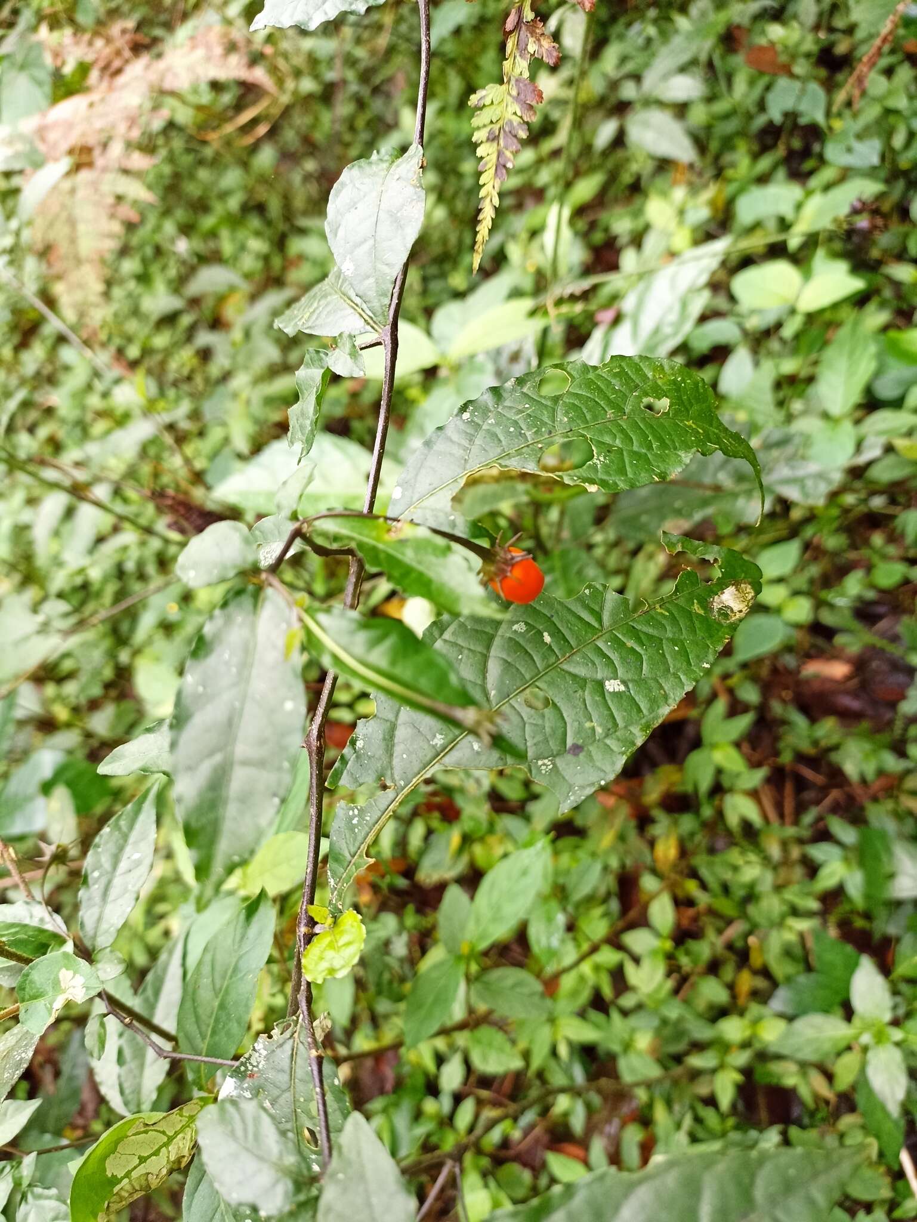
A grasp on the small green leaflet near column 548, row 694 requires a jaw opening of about 4.6 cm.
